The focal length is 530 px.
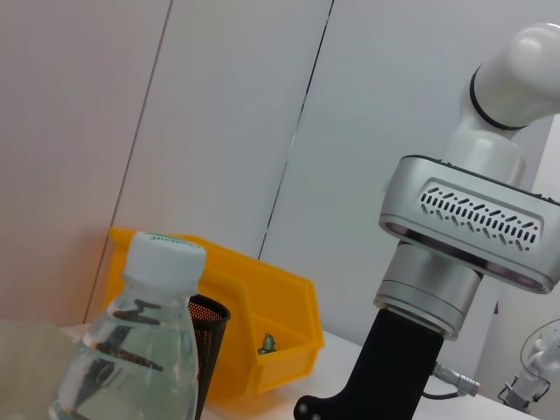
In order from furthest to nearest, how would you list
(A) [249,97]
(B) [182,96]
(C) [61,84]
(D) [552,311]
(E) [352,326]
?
1. (D) [552,311]
2. (E) [352,326]
3. (A) [249,97]
4. (B) [182,96]
5. (C) [61,84]

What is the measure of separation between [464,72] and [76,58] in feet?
2.03

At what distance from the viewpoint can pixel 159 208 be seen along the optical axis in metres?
0.69

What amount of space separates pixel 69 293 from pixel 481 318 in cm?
61.8

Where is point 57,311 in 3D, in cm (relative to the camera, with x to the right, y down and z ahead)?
(-23.4, 10.7, 58.1)

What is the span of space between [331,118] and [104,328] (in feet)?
2.59

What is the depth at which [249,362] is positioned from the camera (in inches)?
18.70

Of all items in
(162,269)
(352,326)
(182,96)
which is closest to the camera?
(162,269)

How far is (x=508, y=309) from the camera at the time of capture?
2.46 m

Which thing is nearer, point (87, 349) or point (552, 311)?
point (87, 349)

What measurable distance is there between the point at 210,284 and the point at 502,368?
230.6 centimetres

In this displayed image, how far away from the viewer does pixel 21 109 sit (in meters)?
0.47

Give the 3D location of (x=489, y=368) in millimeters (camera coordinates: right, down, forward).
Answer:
(986, 718, 2461)

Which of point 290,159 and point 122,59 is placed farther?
point 290,159

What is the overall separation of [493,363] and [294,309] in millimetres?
2175

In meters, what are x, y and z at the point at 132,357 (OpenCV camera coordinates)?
(-0.054, 0.056, 0.205)

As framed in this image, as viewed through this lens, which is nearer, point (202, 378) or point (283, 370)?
point (202, 378)

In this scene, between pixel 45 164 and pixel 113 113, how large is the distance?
97mm

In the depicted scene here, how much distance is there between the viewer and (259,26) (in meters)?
0.78

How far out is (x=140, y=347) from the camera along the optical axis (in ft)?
0.68

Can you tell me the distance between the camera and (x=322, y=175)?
3.134ft

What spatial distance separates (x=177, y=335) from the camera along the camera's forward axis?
0.22 metres

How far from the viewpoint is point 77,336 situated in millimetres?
578
